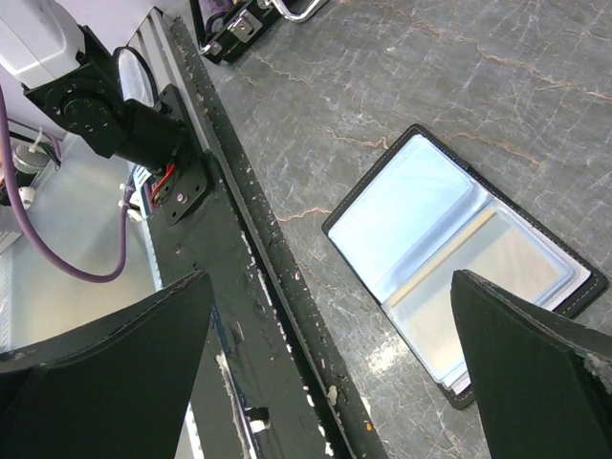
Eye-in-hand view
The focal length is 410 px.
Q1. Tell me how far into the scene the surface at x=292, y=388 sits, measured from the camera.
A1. 11.7 inches

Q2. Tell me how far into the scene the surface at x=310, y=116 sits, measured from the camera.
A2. 14.3 inches

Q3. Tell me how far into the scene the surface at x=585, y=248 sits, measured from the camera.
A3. 8.0 inches

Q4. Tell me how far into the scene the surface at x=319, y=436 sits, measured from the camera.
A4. 10.7 inches

